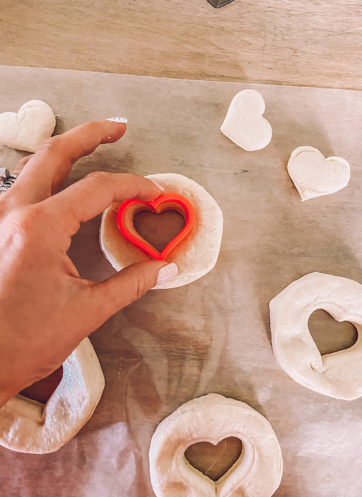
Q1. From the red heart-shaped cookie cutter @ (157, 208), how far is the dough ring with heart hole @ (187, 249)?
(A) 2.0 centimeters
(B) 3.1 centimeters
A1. (B) 3.1 centimeters

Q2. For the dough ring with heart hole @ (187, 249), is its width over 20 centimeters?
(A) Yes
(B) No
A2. (B) No

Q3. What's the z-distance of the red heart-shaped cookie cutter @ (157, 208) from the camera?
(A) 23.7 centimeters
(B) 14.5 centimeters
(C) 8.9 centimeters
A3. (A) 23.7 centimeters

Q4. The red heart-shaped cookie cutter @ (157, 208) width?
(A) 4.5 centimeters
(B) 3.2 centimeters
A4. (A) 4.5 centimeters

